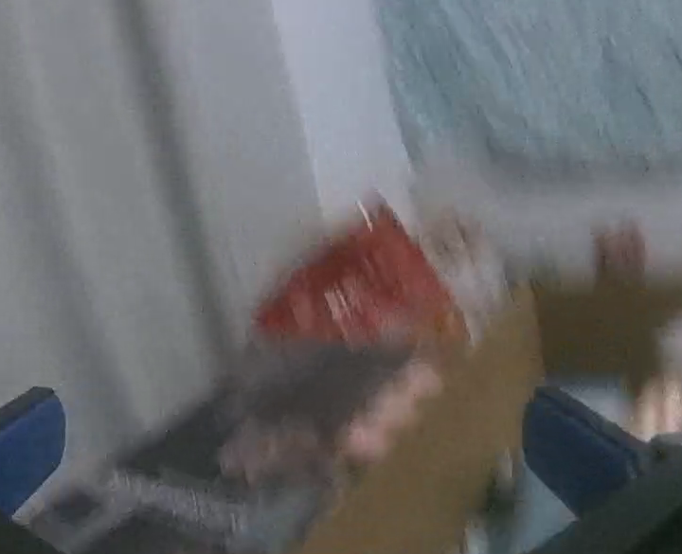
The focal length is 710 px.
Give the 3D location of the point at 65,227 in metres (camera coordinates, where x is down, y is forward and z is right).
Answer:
(-0.090, 1.279, -0.526)

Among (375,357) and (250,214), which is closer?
(375,357)

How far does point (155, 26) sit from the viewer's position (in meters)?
1.39

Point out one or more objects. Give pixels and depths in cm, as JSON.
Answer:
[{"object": "brown cardboard box", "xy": [438, 436], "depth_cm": 40.4}, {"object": "red bag", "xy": [353, 284], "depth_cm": 153.6}]

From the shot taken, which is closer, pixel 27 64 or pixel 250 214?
pixel 27 64

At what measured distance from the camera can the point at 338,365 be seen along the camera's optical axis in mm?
843

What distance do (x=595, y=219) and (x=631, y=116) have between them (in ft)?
0.97

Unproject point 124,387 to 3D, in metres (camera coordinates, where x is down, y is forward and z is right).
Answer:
(0.231, 1.386, -0.440)

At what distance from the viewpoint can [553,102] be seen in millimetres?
1749

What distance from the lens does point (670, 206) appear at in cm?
172.7

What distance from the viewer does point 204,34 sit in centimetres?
146.0

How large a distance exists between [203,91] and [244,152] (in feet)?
0.56

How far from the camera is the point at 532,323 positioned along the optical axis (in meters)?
0.53

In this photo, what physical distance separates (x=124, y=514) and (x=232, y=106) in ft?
3.58

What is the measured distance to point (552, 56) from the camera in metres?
1.71

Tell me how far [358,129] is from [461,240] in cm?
41.6

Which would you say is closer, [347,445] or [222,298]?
[347,445]

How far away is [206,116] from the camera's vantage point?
4.880ft
